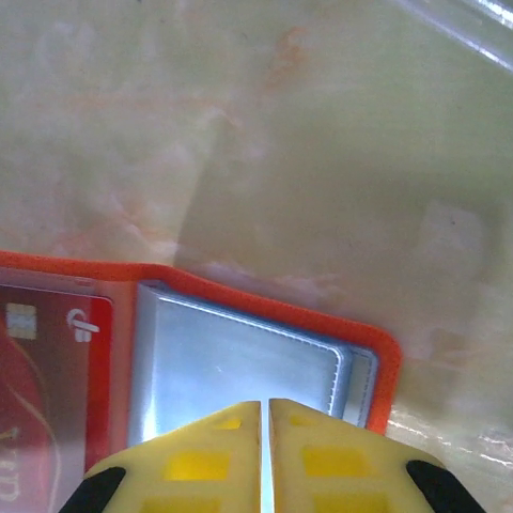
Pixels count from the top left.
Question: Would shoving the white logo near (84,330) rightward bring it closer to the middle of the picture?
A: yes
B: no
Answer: A: yes

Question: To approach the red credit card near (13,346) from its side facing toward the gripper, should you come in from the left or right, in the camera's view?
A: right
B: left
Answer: A: right

